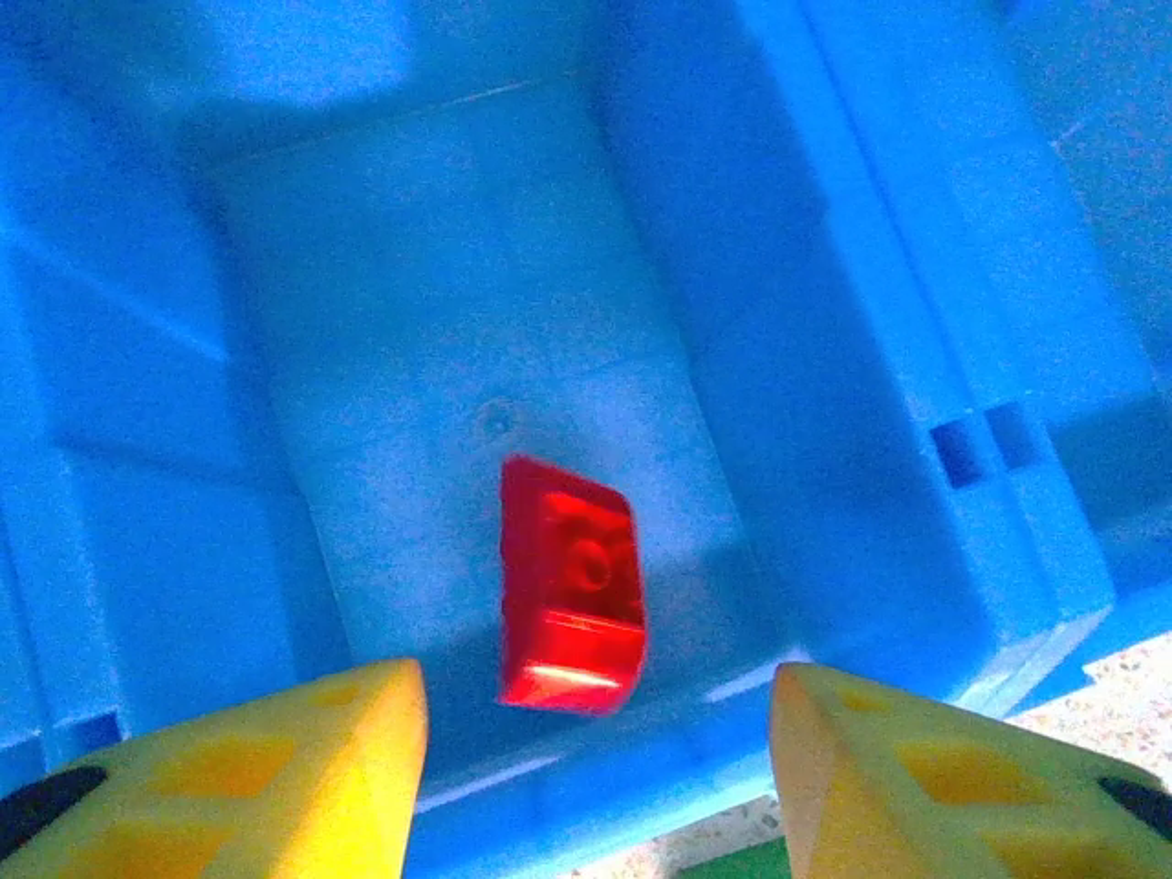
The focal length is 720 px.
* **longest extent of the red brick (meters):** 0.060
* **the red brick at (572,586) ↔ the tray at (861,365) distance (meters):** 0.084
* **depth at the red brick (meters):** 0.173
